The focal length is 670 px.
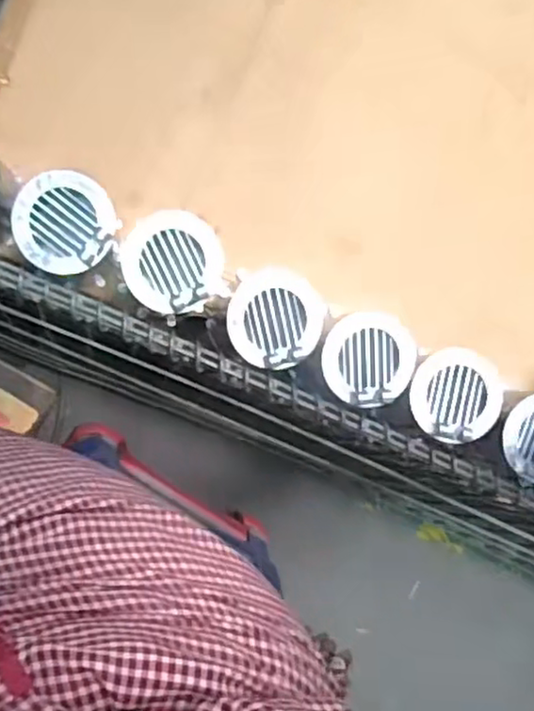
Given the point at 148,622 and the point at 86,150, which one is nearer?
the point at 148,622

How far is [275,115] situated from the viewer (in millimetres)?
742

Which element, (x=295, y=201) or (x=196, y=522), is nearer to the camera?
(x=295, y=201)

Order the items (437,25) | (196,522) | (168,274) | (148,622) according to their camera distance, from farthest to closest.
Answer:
(196,522), (437,25), (168,274), (148,622)

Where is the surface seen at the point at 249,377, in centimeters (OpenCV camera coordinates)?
(-1.9, 2.4, 64.1)

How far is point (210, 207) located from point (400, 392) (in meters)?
0.284

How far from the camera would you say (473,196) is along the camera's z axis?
771 mm

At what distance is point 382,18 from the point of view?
745mm

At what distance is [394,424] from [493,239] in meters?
0.254

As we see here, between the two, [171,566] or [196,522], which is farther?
[196,522]

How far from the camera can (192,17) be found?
0.733 metres

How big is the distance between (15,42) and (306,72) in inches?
11.64

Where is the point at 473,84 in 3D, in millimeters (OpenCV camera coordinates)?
(213, -279, 763)

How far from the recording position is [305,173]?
75.9cm

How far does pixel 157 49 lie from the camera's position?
72.9 cm

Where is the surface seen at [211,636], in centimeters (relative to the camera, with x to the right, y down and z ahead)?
(-3.2, 16.0, 36.2)

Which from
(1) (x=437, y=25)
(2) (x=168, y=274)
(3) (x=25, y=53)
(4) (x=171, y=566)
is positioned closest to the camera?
(4) (x=171, y=566)

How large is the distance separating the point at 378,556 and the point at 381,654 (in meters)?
0.163

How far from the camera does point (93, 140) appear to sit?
71.2 centimetres

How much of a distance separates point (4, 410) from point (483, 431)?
0.651 m

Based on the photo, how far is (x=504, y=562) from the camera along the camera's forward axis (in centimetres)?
115.2

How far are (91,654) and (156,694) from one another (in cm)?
3.8

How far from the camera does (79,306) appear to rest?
60.9 cm
